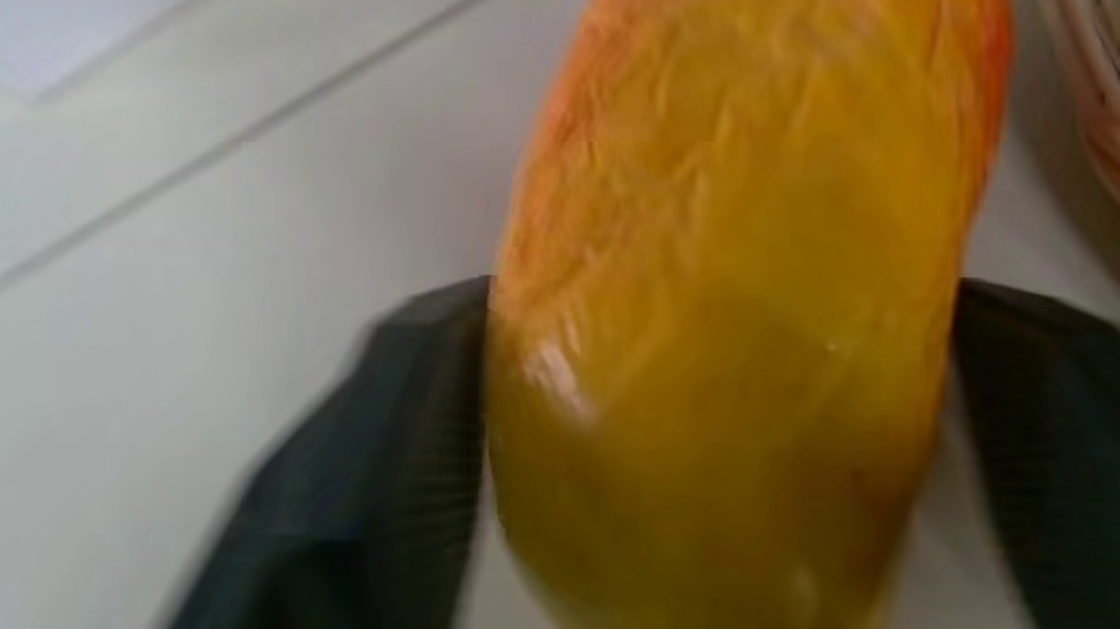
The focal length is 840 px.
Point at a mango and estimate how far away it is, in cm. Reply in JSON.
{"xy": [742, 265], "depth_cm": 6.9}
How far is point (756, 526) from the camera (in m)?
0.069
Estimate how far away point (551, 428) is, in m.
0.073
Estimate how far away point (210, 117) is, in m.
0.156
